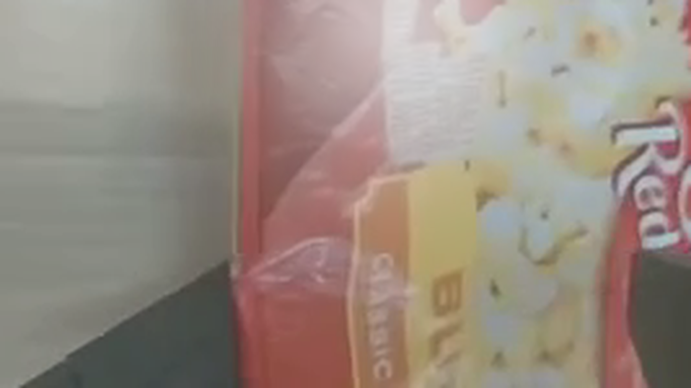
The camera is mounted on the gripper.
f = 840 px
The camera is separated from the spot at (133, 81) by 9.3 centimeters.
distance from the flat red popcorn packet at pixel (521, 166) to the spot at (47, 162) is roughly 5.4 centimeters
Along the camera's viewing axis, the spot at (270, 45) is 8.5 centimeters out.
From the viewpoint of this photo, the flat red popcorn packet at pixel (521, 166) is 10.0 centimeters away.
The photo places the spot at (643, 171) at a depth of 10.8 centimeters.
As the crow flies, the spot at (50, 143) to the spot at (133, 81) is 1.1 centimeters.
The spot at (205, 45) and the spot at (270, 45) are 1.5 centimeters apart.
